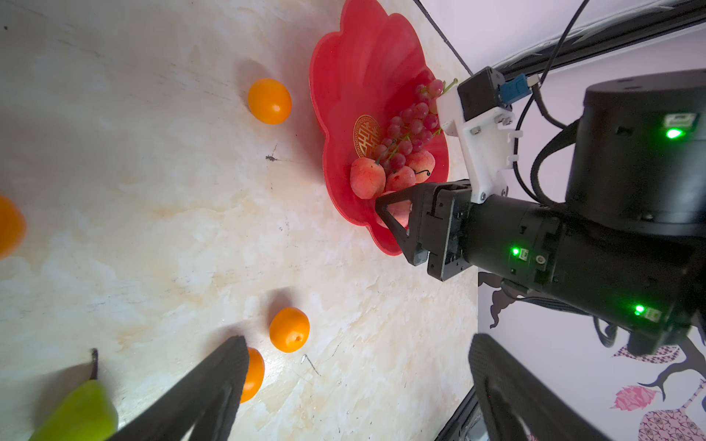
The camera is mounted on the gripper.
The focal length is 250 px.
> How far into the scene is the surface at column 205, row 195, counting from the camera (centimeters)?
17.8cm
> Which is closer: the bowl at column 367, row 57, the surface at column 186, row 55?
the surface at column 186, row 55
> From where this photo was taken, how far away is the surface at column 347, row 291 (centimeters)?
28.3cm
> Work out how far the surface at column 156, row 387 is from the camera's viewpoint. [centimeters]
15.7cm
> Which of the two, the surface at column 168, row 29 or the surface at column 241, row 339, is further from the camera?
the surface at column 168, row 29
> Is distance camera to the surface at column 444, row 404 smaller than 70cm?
yep
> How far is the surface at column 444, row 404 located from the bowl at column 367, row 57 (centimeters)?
57.1cm
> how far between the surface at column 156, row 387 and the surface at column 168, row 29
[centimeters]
21.8cm
